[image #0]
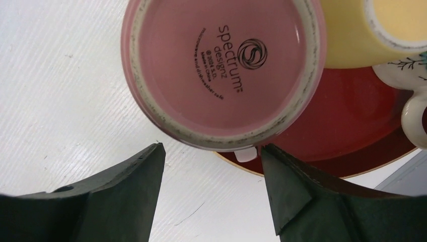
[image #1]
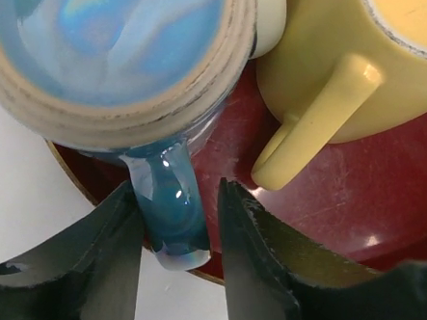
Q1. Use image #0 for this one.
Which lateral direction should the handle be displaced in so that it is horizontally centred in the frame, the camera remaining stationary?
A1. left

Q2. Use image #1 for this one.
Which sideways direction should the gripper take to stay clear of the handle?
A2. left

